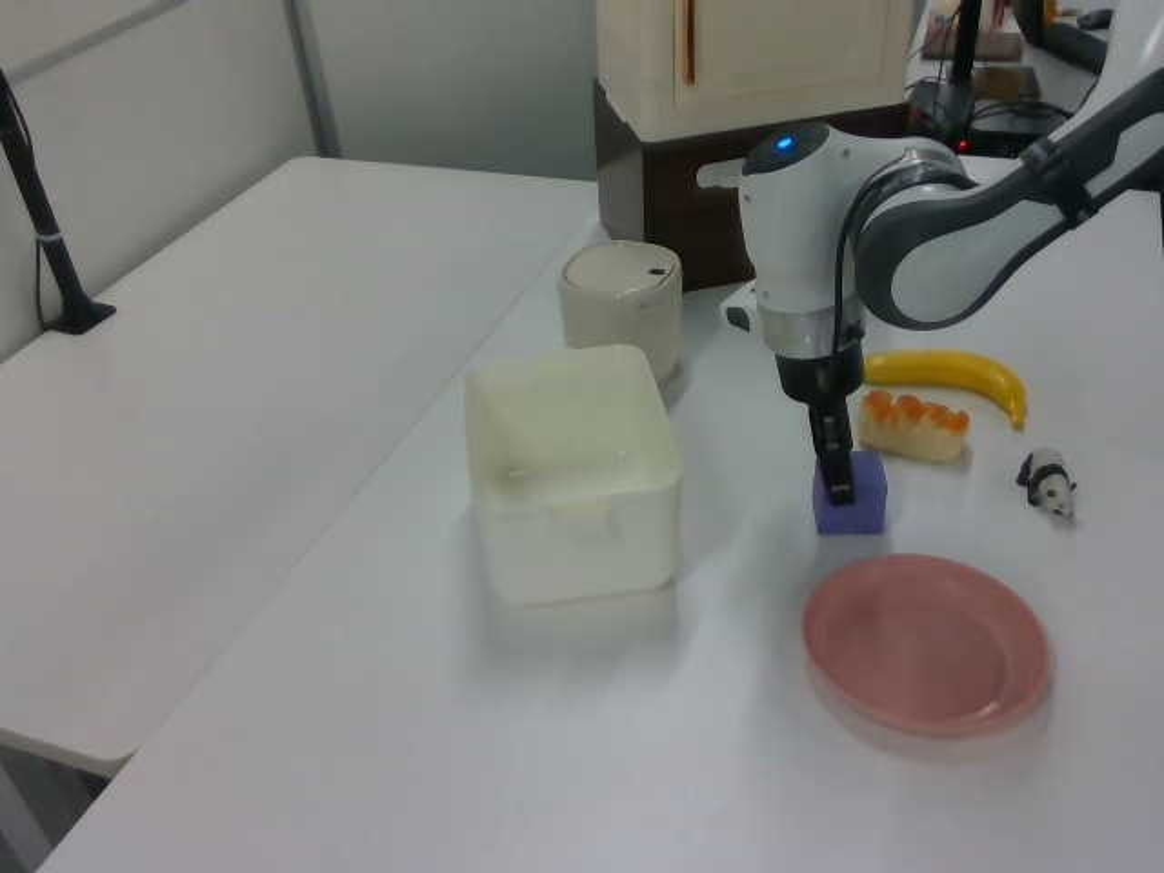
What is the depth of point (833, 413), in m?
0.96
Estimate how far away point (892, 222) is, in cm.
78.6
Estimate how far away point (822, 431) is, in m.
0.97
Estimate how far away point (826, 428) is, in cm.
97.0
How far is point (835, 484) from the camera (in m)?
0.99
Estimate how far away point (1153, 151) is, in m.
0.74
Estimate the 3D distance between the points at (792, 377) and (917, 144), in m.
0.22
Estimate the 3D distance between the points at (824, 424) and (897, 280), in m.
0.22
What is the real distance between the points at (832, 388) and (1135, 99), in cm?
32.4
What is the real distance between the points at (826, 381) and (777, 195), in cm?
18.1
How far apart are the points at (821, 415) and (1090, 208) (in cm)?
28.6
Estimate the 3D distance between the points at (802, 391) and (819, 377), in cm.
2.2
